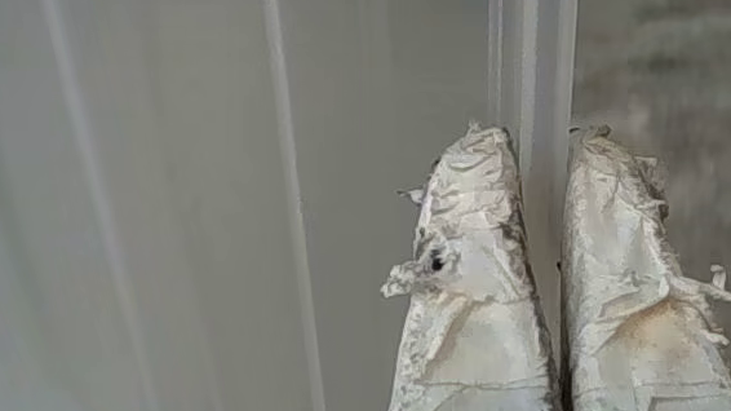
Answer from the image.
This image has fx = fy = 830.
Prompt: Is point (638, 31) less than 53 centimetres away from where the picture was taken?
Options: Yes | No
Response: No

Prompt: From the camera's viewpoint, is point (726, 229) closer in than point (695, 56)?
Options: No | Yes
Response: Yes

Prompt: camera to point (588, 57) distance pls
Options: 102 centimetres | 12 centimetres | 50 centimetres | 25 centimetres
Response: 102 centimetres

